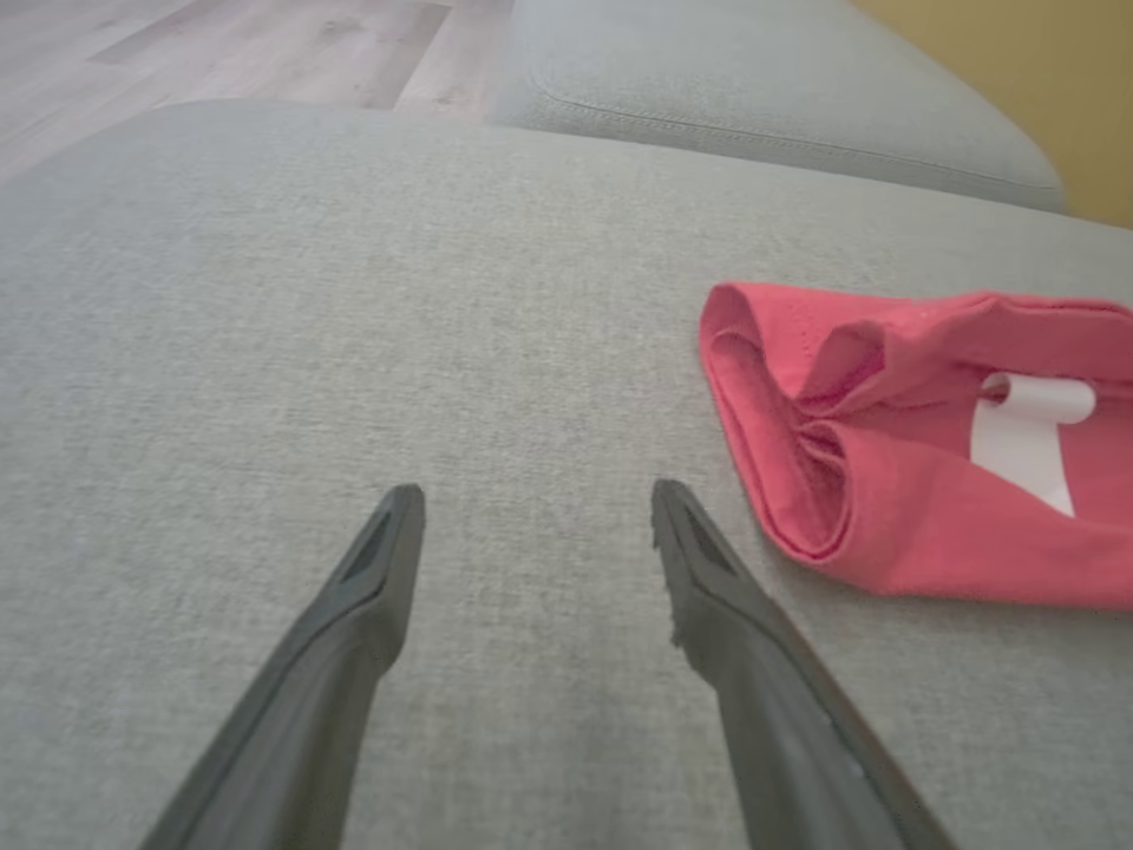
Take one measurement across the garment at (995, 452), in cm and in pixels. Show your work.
Physical size ≈ 7.7 cm
Endpoints: (985, 600), (1007, 295)
Size in the image = √((1007 - 985)² + (600 - 295)²) = 306 px
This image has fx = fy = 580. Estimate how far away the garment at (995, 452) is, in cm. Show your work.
Depth = focal length · physical size / size in the image = 580 · 7.7 / 306 = 14.6 cm
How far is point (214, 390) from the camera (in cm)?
16.3
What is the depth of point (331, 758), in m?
0.065
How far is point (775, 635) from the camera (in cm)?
7.2
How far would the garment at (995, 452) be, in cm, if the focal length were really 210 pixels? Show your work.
Depth = focal length · physical size / size in the image = 210 · 7.7 / 306 = 5.3 cm
